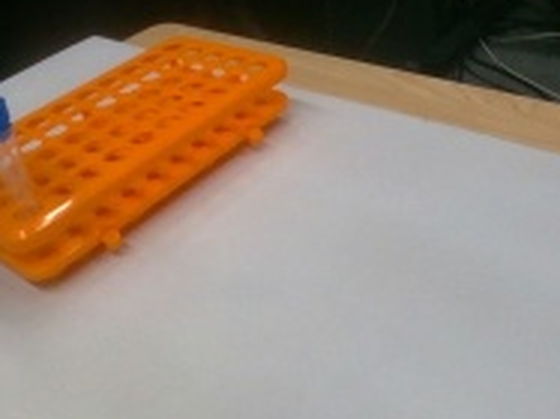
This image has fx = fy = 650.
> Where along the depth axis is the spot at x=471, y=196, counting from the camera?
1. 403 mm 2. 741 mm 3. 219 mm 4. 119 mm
1
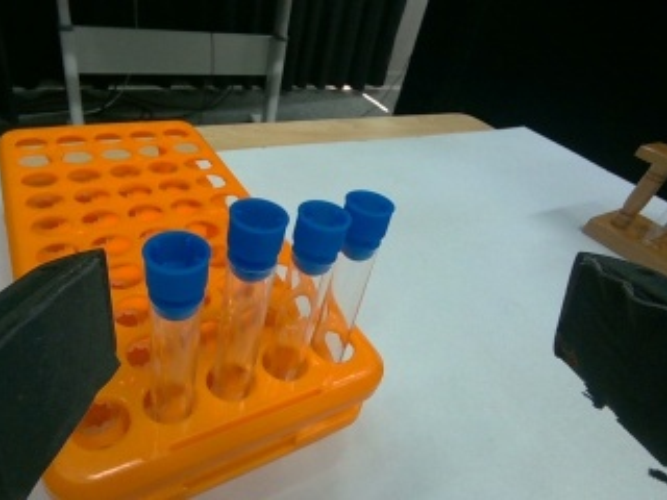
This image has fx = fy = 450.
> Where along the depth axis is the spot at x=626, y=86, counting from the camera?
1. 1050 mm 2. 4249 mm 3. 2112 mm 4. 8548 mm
1
